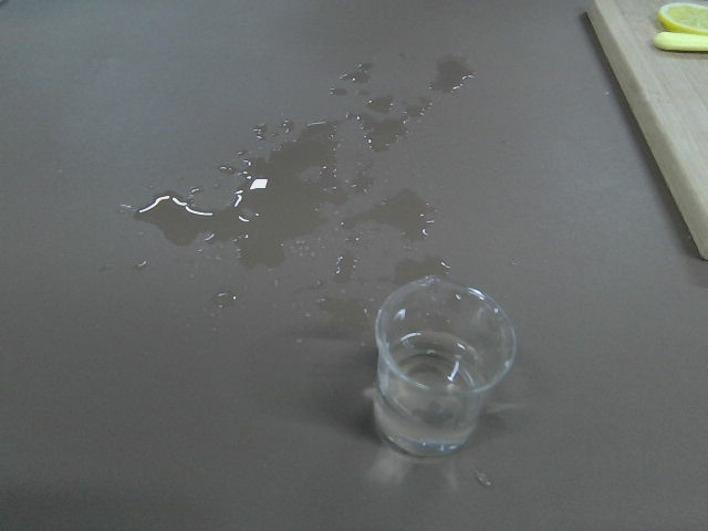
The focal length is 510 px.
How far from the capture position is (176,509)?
0.200 metres

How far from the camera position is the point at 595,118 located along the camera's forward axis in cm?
38.0

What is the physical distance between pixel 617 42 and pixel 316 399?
15.32 inches

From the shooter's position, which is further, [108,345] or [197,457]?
[108,345]

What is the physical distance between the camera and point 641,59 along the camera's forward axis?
1.326 feet

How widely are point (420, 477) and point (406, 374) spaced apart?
1.77 inches

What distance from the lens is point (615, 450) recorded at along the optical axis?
0.714ft

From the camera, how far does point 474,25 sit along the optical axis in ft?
1.566

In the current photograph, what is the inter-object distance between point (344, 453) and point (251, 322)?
8.1cm

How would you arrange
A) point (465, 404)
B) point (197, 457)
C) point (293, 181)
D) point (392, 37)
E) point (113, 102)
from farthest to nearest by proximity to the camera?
point (392, 37) → point (113, 102) → point (293, 181) → point (197, 457) → point (465, 404)

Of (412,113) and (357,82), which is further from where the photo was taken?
(357,82)

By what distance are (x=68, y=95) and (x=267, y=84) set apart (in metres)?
0.151

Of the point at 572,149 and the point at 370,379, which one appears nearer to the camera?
the point at 370,379

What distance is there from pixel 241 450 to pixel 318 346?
2.33 inches

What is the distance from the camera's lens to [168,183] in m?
0.327

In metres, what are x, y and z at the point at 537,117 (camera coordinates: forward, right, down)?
(0.380, 0.135, -0.109)

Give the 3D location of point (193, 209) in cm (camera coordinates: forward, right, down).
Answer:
(31.1, -9.9, -3.3)

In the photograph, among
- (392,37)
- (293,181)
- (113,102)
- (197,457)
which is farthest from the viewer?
(392,37)

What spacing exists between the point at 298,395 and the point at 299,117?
8.73 inches

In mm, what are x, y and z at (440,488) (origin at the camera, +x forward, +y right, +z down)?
(207, 35, 91)

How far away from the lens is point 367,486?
0.207 m

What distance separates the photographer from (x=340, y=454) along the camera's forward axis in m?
0.215

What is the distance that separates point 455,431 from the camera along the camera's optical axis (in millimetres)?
205
